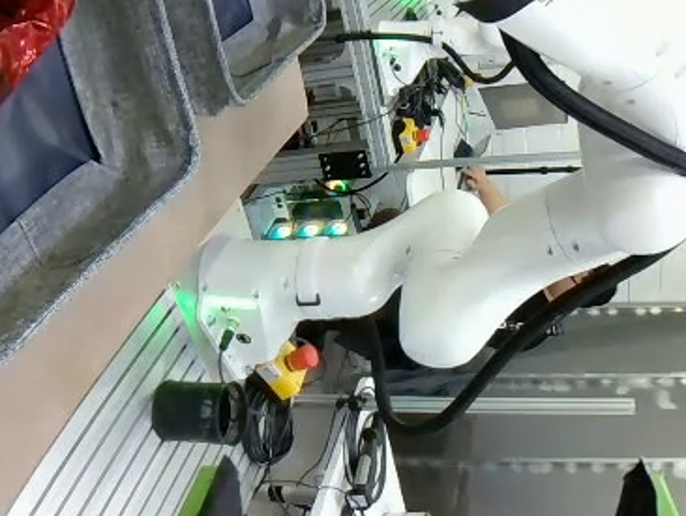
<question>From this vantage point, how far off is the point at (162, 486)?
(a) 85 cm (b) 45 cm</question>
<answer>a</answer>
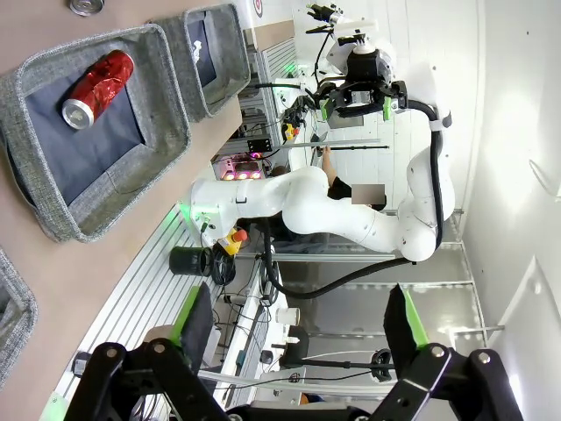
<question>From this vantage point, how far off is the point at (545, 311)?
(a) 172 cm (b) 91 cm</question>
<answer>a</answer>
